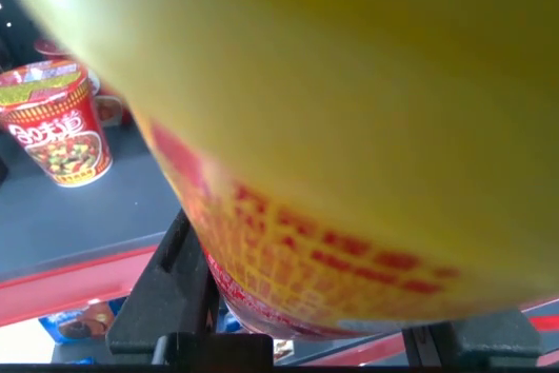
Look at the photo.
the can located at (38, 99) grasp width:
8.3 centimeters
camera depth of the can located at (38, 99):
28.9 centimeters
